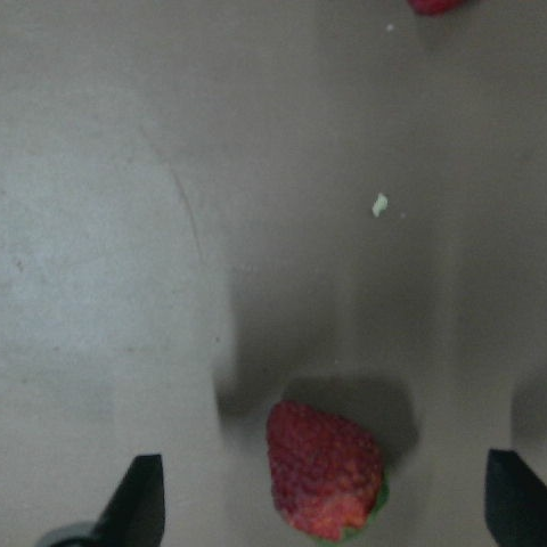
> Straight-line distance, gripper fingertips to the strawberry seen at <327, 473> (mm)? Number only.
24
